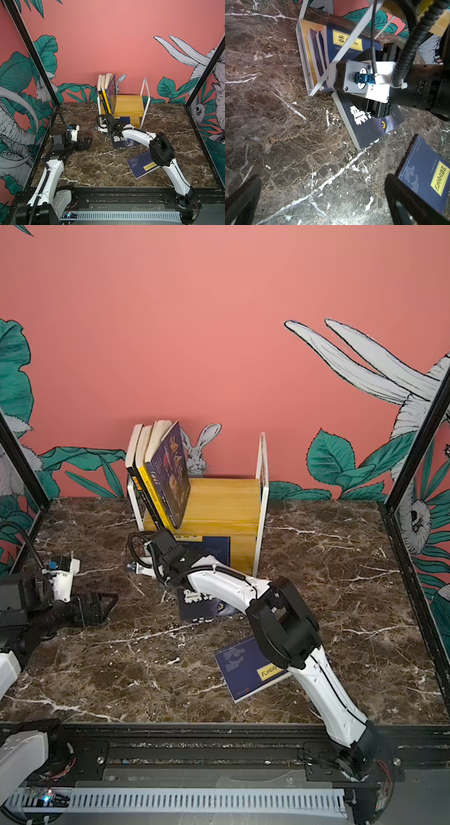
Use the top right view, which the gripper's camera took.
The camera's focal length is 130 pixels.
the black book located at (369, 126) offset from the gripper tips along pointing direction = 204 millimetres
the labelled navy book located at (426, 175) depth along approach from fingertips = 164 millimetres
sideways alignment to the labelled navy book located at (426, 175) = 285 millimetres to the right
lateral gap from the gripper to the black book located at (369, 126) = 125 millimetres to the right
